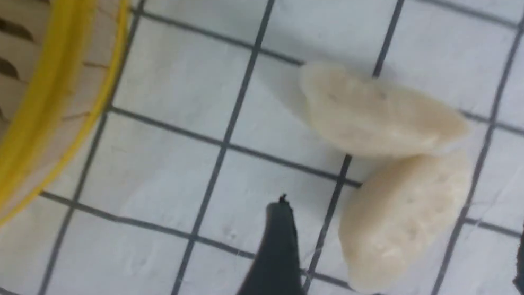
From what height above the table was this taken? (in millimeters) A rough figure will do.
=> 195
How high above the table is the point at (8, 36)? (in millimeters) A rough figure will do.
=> 22
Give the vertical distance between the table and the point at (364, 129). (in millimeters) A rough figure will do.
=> 18
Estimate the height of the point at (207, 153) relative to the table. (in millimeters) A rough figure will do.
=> 0
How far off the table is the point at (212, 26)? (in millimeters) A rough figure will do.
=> 0
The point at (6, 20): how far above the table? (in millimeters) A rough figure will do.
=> 20
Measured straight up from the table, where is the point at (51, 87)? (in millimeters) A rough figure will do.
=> 62
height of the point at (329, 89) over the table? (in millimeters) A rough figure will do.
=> 17
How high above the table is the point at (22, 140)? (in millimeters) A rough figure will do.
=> 64
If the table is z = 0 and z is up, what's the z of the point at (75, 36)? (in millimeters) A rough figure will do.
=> 61
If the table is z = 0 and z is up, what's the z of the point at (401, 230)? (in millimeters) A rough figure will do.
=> 16
